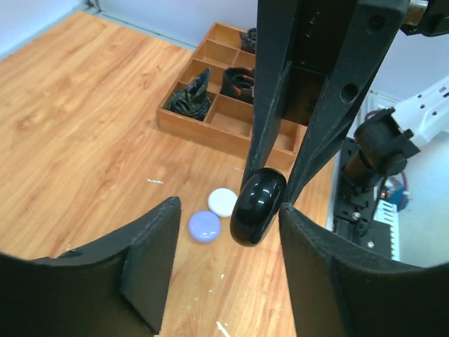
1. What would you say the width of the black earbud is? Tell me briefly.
Probably around 2.2 cm.
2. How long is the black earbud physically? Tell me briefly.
Looks like 4.6 cm.
